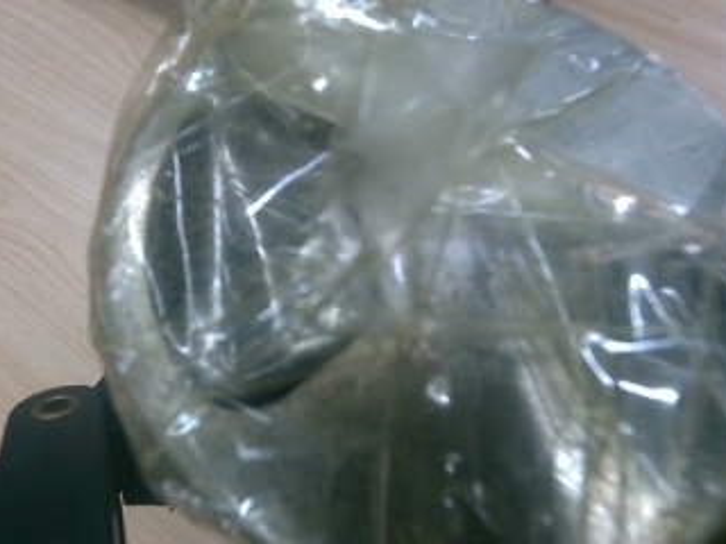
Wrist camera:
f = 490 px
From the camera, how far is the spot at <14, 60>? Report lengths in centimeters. 22 cm
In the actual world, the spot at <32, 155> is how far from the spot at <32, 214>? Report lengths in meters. 0.03 m
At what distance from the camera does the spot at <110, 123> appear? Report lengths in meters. 0.21 m
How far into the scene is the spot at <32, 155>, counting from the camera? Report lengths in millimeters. 197 mm
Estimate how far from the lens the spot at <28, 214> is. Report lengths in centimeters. 19 cm
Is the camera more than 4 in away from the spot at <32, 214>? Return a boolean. true
